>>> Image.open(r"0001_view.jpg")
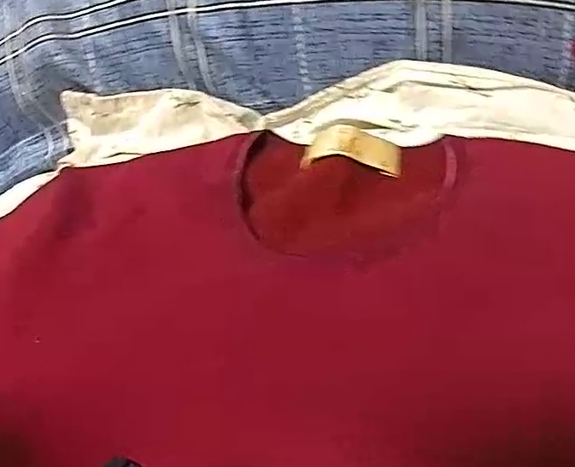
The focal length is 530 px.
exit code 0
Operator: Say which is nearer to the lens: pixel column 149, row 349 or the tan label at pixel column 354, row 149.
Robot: Pixel column 149, row 349.
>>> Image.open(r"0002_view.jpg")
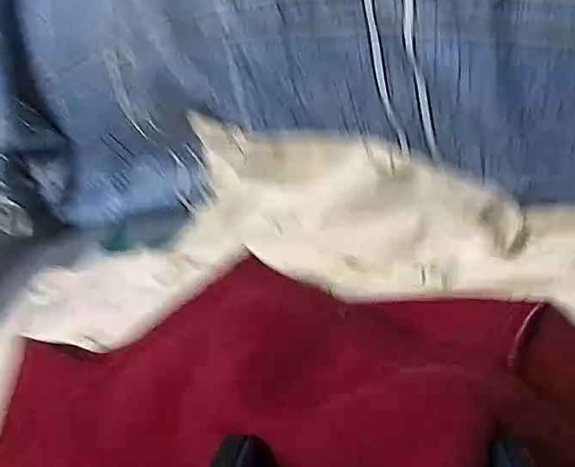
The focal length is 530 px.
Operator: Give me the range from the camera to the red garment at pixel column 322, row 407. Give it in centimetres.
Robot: 12.2 centimeters.
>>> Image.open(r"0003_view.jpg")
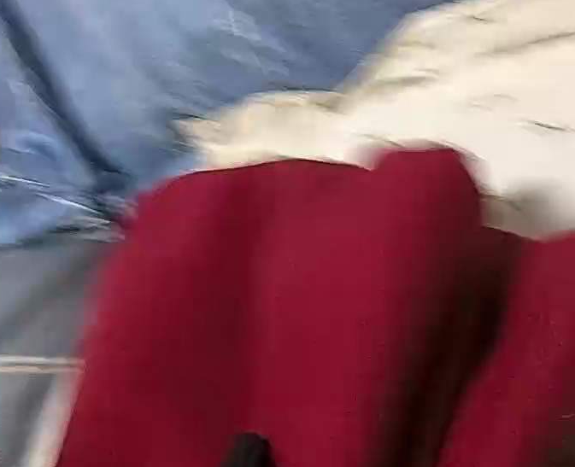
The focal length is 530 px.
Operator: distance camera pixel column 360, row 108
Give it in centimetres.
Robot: 34.7 centimeters.
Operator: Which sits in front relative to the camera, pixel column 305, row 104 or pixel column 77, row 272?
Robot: Pixel column 305, row 104.
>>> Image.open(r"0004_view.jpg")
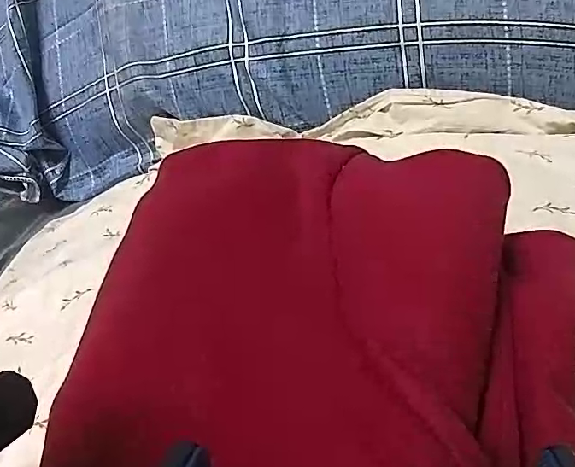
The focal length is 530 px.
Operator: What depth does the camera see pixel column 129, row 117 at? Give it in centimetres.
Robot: 51.8 centimeters.
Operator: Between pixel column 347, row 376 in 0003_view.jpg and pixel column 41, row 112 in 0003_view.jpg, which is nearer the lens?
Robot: Pixel column 347, row 376 in 0003_view.jpg.
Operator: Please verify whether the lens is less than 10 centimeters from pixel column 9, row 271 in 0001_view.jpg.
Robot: No.
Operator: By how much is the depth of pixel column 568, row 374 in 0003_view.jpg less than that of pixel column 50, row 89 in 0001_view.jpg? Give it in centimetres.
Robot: 26.5 centimeters.
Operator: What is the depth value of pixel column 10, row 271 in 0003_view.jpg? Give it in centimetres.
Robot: 54.0 centimeters.
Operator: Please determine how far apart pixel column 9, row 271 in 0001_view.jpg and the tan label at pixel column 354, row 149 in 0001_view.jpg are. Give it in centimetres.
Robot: 17.2 centimeters.
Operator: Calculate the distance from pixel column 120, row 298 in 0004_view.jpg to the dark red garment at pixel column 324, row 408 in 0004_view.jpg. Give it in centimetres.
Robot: 10.7 centimeters.
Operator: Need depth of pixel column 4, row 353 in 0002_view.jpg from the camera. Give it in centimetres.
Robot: 26.2 centimeters.
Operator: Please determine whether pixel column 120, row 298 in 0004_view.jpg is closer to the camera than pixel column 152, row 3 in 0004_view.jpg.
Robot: Yes.
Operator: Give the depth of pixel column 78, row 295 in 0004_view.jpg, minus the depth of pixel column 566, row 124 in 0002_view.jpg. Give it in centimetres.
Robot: 19.1 centimeters.
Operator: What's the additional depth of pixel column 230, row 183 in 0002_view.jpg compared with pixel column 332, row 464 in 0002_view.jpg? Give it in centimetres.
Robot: 15.7 centimeters.
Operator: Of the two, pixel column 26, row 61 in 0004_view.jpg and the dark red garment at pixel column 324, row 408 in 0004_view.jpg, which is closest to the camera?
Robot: The dark red garment at pixel column 324, row 408 in 0004_view.jpg.
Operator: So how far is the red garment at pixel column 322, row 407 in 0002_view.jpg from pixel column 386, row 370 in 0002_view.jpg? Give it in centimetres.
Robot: 1.9 centimeters.
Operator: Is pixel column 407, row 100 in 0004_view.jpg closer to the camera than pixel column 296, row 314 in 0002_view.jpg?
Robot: No.
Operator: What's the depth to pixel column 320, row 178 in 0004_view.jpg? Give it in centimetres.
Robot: 23.2 centimeters.
